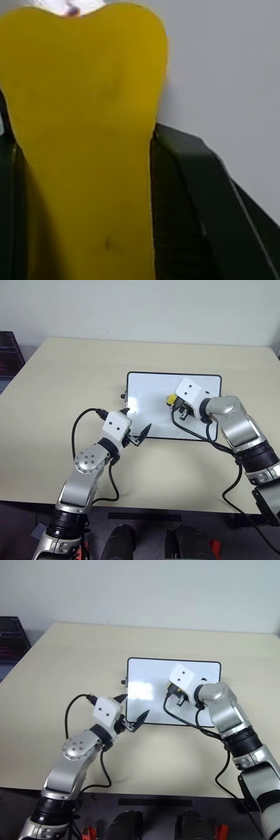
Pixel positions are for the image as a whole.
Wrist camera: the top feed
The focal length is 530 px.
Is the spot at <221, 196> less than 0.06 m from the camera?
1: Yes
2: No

2

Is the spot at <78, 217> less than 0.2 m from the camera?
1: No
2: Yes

2

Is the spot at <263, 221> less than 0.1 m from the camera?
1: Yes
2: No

1

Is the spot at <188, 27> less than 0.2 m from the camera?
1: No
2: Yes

2

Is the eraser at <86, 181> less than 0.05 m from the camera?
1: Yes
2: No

2

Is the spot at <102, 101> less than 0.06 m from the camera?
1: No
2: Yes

1

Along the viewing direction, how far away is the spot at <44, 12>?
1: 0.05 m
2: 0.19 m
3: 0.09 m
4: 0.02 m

3

